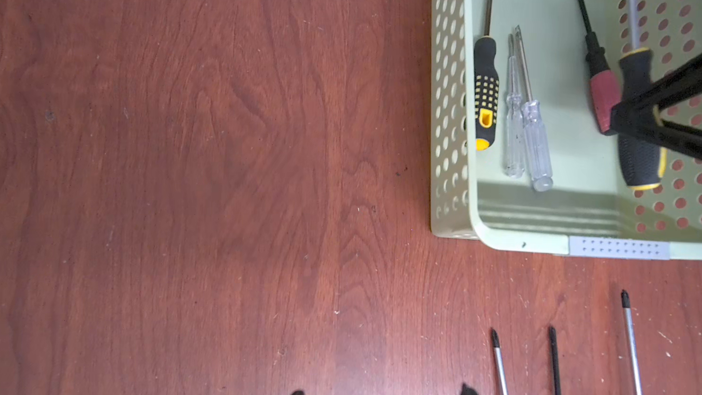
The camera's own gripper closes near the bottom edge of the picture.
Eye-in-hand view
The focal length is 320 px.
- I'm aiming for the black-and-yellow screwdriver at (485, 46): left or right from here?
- Right.
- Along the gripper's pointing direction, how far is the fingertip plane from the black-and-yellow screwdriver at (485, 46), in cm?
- About 24.5cm.
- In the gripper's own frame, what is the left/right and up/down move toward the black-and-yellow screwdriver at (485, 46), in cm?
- Right: 8.5cm and up: 8.5cm.
